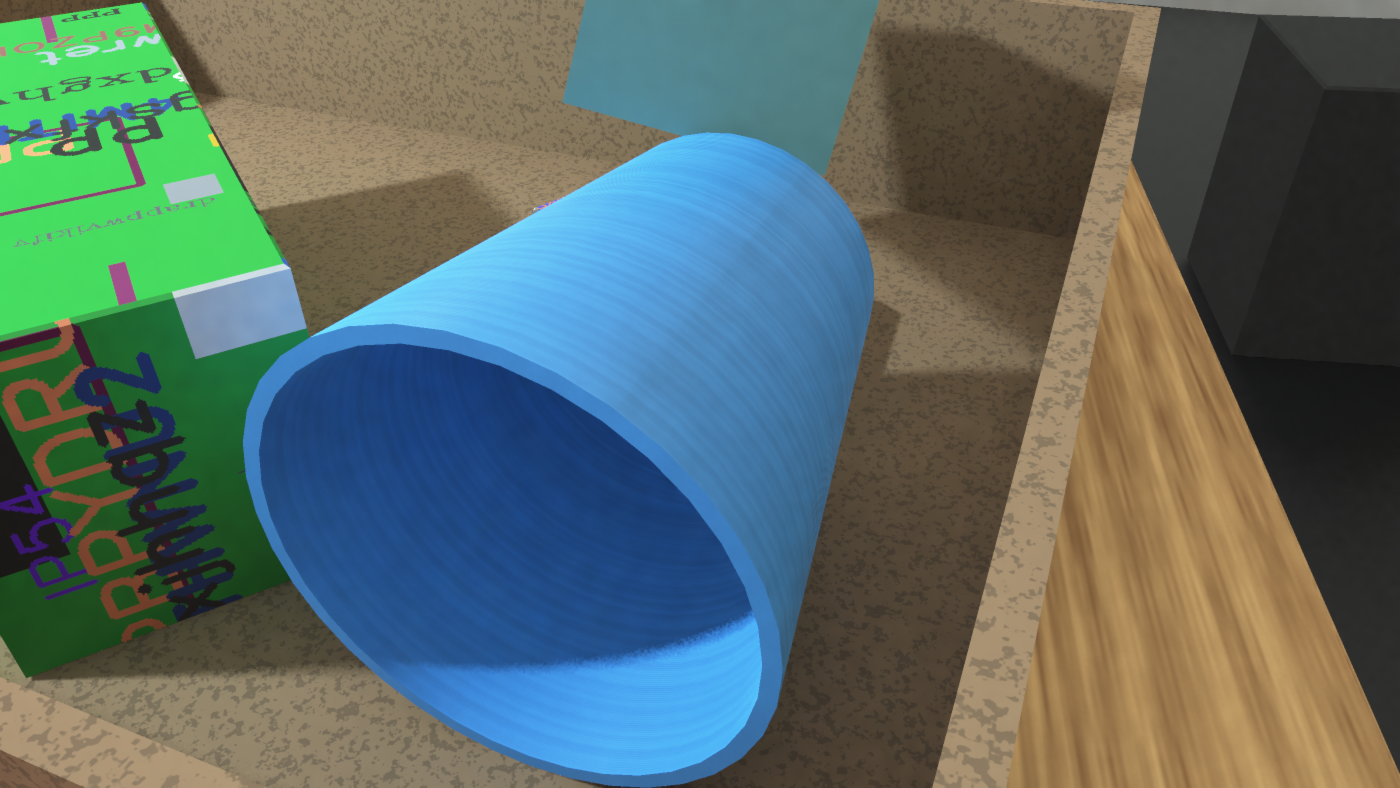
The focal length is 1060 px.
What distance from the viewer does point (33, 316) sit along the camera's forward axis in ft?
0.576

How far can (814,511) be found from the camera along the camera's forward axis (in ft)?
0.544

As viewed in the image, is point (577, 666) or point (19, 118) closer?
point (577, 666)

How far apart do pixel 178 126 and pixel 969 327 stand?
0.207 metres

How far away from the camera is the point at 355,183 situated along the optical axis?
38.1 centimetres

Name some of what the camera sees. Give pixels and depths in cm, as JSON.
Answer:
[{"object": "cup", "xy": [545, 506], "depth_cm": 22.0}]

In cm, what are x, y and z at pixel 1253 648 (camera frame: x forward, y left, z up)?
(21.2, -11.0, -5.1)

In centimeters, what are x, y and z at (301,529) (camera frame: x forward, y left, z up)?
(18.2, 6.8, -2.3)

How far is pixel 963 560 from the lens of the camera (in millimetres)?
228

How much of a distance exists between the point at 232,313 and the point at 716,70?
105 mm

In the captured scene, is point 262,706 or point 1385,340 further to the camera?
point 1385,340

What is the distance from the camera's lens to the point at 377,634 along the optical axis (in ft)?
0.627

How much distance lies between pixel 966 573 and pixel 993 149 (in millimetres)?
164

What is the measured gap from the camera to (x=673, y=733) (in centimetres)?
17.9

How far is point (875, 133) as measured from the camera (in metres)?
0.348

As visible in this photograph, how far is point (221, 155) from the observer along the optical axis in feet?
0.743

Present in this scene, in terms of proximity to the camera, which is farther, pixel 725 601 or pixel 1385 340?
pixel 1385 340

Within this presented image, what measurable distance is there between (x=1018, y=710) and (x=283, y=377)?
108mm
